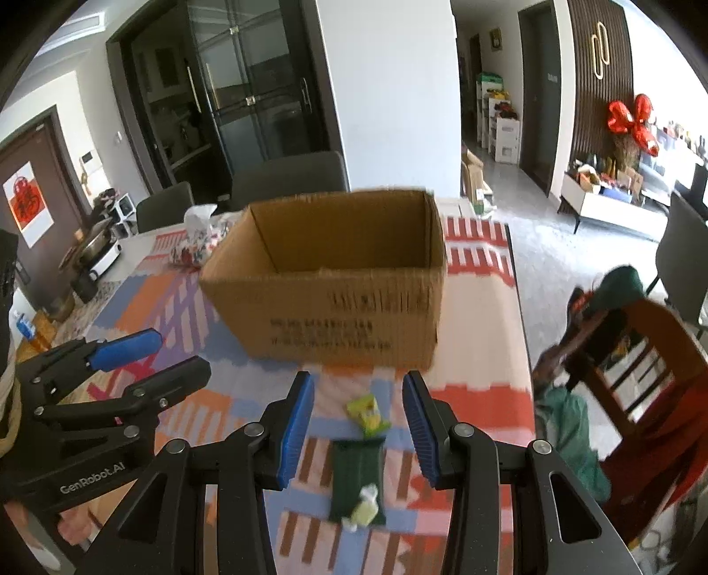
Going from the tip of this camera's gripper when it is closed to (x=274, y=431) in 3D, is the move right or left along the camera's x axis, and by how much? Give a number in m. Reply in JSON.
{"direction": "left", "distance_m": 0.028}

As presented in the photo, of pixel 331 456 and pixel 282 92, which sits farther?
pixel 282 92

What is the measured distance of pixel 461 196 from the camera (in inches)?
53.43

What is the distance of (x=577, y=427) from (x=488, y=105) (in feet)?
12.501

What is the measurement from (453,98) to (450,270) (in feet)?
3.505

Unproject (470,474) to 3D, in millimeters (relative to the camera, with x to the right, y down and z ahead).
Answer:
(29, 44, 57)

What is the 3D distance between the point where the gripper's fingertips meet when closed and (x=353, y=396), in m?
0.173

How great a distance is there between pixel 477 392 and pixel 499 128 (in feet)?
11.332

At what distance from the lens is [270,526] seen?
0.193 meters

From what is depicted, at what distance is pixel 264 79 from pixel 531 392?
1676 millimetres

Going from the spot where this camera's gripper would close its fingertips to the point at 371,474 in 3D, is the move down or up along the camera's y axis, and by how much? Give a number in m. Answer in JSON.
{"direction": "down", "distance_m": 0.121}

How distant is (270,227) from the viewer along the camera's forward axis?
0.343m

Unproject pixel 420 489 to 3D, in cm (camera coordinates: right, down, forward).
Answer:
(5.8, 17.3, 20.9)

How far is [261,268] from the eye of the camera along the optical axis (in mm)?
360

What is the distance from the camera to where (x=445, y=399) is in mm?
270

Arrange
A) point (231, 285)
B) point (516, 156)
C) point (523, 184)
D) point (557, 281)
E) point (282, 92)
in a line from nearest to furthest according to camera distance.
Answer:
1. point (231, 285)
2. point (282, 92)
3. point (557, 281)
4. point (523, 184)
5. point (516, 156)

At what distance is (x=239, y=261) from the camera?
1.002 ft

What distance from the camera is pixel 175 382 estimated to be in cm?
11.1

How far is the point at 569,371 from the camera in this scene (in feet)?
1.266

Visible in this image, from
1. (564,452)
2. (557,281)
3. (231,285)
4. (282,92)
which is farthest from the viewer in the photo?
(557,281)

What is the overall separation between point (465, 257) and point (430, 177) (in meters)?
1.031

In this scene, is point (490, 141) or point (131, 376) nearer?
point (131, 376)

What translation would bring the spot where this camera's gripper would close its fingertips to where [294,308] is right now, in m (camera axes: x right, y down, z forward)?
(-0.058, -0.033, 0.110)

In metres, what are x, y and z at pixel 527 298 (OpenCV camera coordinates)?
(0.901, -0.032, 1.256)

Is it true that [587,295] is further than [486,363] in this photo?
Yes

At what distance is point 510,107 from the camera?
232.7cm

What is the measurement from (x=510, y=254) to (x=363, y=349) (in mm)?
341
